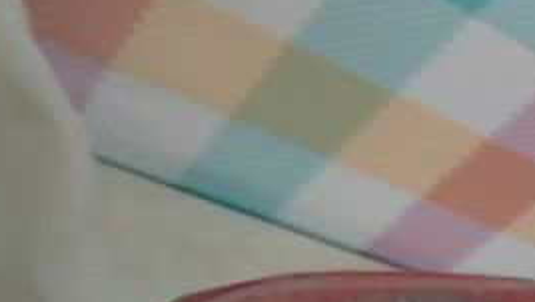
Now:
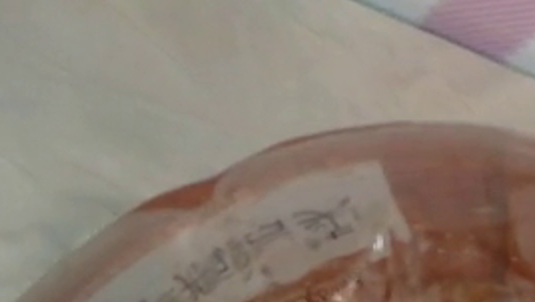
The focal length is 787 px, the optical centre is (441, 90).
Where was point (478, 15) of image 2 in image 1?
[416, 241]
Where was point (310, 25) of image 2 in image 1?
[263, 265]
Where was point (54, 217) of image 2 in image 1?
out of view
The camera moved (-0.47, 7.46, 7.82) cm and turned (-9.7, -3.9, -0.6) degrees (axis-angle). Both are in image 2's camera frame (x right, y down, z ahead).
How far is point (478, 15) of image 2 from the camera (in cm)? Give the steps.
In image 1: (416, 241)
Lens distortion: small
Corrected for the turn = (416, 241) rotated by (9.7, 3.9, 0.6) degrees = (469, 106)
Disparity in y = 106 - 15 = 91 px
Pixels from centre = 106 - 90 = 16 px
Depth = (focal length × move down - pixels from centre × move ahead) / disparity = (787 × 7.46 - 16 × 7.82) / 91 = (5871.02 - 125.12) / 91 = 5745.9 / 91 = 63.1 cm
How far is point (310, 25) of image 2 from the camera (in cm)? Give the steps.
In image 1: (263, 265)
Lens distortion: small
Corrected for the turn = (263, 265) rotated by (9.7, 3.9, 0.6) degrees = (321, 126)
Disparity in y = 126 - 25 = 101 px
Pixels from centre = 126 - 90 = 36 px
Depth = (focal length × move down - pixels from centre × move ahead) / disparity = (787 × 7.46 - 36 × 7.82) / 101 = (5871.02 - 281.52) / 101 = 5589.5 / 101 = 55.3 cm
